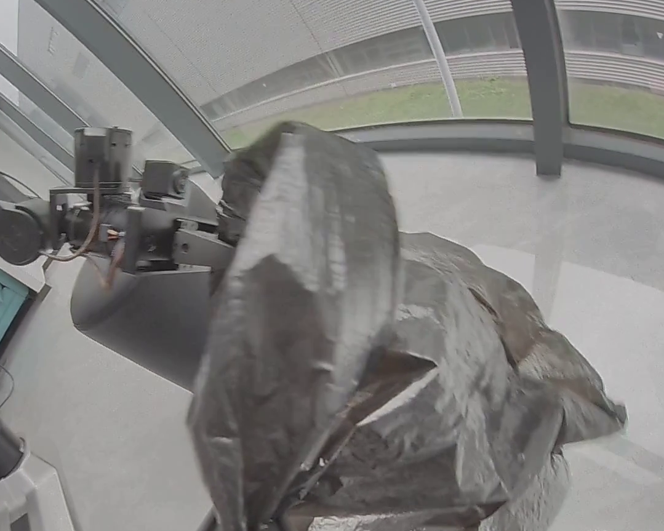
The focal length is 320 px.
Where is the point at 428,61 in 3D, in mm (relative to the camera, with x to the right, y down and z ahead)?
(284, -557, 841)

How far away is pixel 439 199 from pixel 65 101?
8.621 ft

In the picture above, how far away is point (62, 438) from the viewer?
0.897 metres

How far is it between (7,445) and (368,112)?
4.210 feet

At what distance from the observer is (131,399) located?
0.876 metres

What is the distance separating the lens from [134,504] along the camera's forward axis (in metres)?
0.596

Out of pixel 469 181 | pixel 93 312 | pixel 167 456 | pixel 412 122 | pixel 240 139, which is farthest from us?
pixel 240 139

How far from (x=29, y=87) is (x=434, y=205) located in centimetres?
284.0

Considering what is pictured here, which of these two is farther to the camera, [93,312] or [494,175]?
[494,175]

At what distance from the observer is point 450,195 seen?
33.33 inches

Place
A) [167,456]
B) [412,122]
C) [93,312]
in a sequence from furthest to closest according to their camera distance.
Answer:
[412,122], [167,456], [93,312]

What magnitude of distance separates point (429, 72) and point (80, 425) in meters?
1.730

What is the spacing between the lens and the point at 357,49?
2.975 feet

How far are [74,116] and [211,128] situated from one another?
4.828 ft

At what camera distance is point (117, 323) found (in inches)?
15.41

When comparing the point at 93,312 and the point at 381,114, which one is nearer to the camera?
the point at 93,312

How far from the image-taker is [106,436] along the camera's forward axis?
80.9 centimetres

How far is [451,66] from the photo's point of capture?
32.21 inches

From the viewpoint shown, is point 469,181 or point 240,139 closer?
point 469,181

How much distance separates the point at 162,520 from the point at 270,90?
1.475m

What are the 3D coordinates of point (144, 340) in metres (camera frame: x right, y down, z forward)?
(-0.288, 0.111, 0.429)

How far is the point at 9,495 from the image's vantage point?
206 millimetres

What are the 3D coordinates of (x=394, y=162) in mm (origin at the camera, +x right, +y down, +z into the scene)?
(205, -326, 1042)
